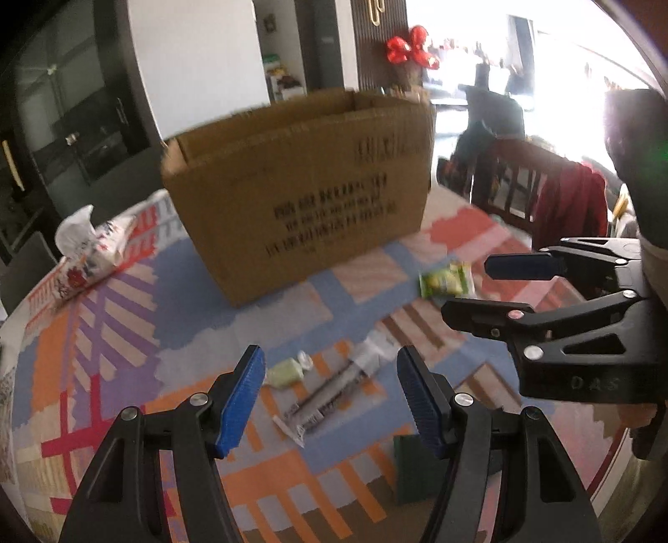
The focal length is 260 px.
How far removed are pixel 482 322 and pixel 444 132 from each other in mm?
2946

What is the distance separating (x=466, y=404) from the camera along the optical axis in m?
0.068

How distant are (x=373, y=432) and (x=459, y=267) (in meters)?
0.172

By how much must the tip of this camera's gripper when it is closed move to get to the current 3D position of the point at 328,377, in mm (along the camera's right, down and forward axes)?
(-1, 37, 58)

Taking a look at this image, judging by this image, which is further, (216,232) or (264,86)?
(264,86)

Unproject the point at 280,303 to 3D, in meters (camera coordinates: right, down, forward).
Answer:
(-0.048, 0.018, 0.240)

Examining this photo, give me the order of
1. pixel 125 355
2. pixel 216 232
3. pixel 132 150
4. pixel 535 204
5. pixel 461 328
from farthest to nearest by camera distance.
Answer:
1. pixel 132 150
2. pixel 535 204
3. pixel 125 355
4. pixel 216 232
5. pixel 461 328

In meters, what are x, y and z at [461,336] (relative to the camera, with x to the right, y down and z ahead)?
(0.112, 0.045, 0.197)

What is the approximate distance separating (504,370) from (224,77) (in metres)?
1.428

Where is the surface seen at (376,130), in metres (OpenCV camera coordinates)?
(0.035, -0.116, 0.167)

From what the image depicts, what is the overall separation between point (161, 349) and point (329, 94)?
344 mm

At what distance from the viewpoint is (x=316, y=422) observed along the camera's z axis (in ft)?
0.544

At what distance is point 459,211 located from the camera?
0.309 meters

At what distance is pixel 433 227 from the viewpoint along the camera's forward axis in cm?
29.0

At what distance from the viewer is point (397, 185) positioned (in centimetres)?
21.8

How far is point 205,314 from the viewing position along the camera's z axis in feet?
0.783

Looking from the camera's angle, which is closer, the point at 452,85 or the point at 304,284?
the point at 304,284

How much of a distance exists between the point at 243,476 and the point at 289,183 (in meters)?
0.216

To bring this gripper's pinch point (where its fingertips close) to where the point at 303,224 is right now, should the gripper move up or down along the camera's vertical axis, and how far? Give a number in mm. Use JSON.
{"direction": "up", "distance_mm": 83}

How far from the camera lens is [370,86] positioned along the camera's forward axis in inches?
74.33

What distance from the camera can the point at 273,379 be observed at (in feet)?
0.600

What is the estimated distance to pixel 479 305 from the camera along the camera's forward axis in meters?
0.108

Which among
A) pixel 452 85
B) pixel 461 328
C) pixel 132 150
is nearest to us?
pixel 461 328

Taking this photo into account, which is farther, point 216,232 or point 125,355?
point 125,355

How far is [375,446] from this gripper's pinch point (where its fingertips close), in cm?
8.7

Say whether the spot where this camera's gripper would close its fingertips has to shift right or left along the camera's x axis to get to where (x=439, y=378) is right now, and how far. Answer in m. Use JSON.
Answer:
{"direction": "right", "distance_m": 0.041}

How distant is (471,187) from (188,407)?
1.728 feet
